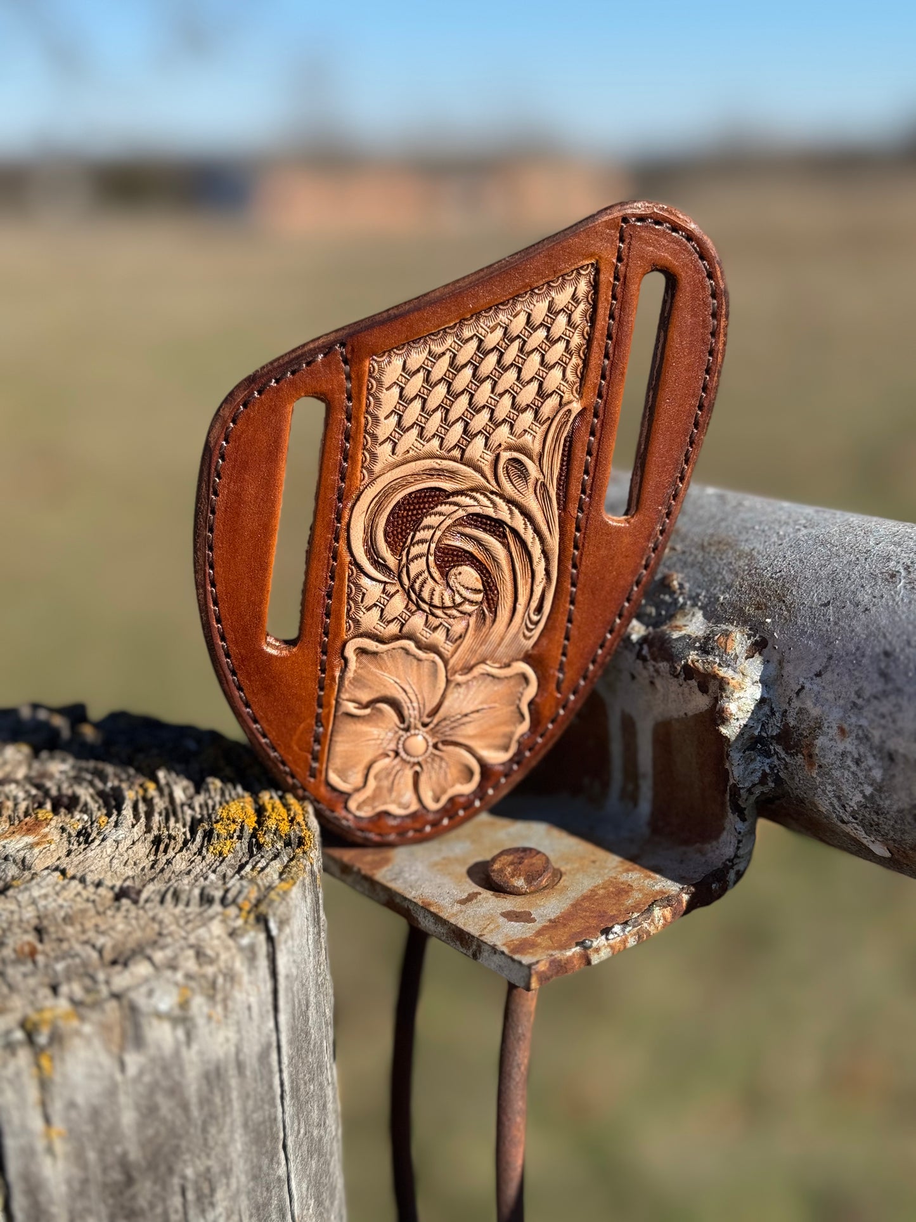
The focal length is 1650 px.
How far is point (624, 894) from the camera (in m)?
0.32
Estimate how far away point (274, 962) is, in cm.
28.2
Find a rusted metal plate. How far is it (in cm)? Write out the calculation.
Pixel: (508, 920)
Edges: (325, 865), (677, 917)
Apparent size = sqrt((677 - 325)^2 + (917 - 865)^2) = 356 px
Real size: about 6.9 cm
Distance from the camera = focal length * real size / apparent size = 1650 * 6.9 / 356 = 32.0 cm
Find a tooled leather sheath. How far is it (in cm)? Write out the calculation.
Pixel: (454, 520)
Edges: (288, 785), (660, 208)
Apparent size = sqrt((660 - 288)^2 + (785 - 208)^2) = 687 px
Real size: about 13.3 cm
Distance from the camera = focal length * real size / apparent size = 1650 * 13.3 / 687 = 31.9 cm
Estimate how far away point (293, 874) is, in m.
0.29
